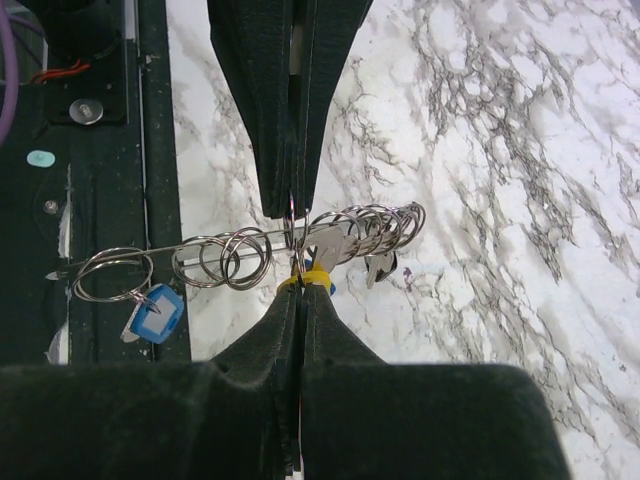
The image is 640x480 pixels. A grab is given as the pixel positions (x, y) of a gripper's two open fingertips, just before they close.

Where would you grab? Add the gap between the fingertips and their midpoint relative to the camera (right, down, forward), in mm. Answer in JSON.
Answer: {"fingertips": [[86, 253], [113, 282]], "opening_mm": 36, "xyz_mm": [-190, 21, 332]}

